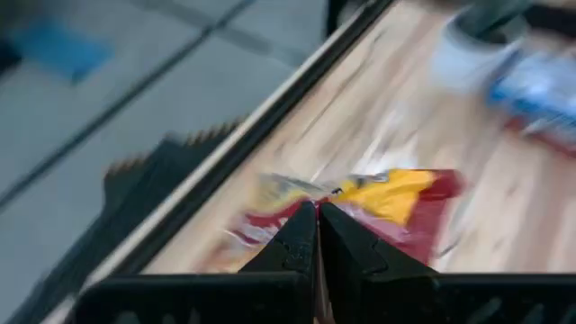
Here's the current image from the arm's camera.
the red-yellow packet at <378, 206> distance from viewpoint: 35.9 centimetres
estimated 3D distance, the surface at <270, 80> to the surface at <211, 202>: 144.1 centimetres
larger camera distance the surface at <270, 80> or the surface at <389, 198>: the surface at <270, 80>
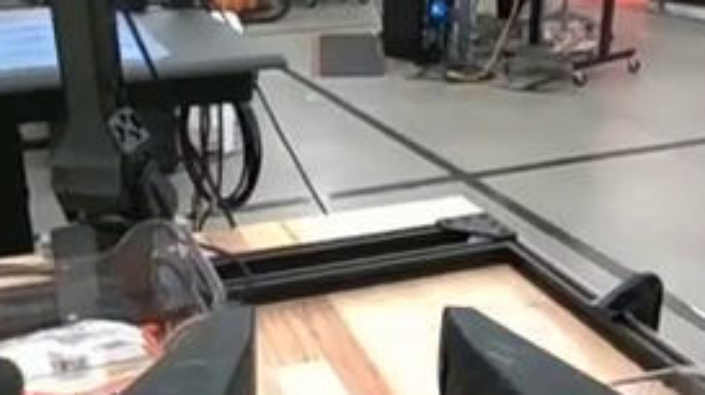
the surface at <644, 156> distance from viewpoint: 421.4 centimetres
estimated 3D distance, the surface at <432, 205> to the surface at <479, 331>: 92.3 centimetres
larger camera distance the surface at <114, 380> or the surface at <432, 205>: the surface at <432, 205>
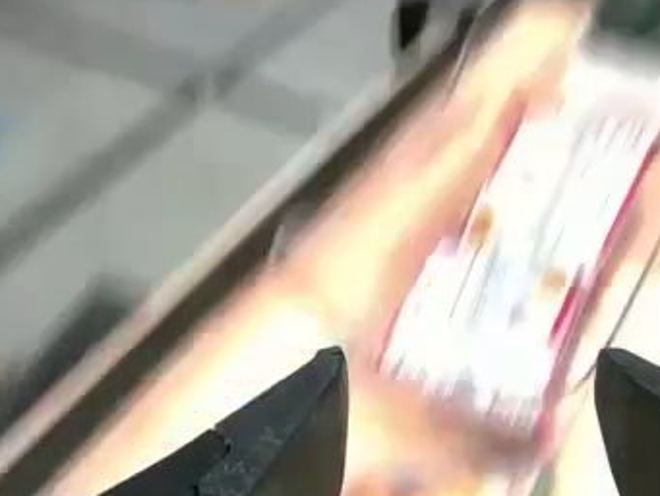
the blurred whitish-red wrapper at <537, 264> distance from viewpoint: 42.1 centimetres
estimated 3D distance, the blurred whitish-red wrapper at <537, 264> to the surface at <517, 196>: 6.8 centimetres
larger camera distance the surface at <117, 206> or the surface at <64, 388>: the surface at <117, 206>
